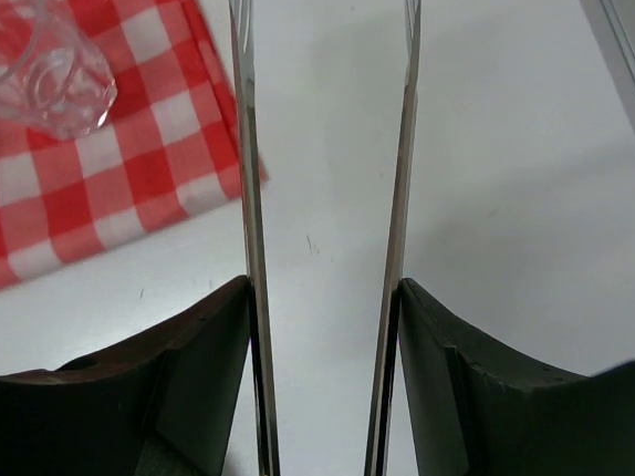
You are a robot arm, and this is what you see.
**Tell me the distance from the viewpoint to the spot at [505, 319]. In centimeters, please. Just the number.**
27.4

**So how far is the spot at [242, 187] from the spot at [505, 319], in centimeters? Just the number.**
19.0

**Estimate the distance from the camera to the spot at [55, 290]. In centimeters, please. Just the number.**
29.5

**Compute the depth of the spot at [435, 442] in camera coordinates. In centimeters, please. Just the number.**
9.0

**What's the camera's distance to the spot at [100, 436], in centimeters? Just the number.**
6.0

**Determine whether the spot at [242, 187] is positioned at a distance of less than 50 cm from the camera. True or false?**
True.

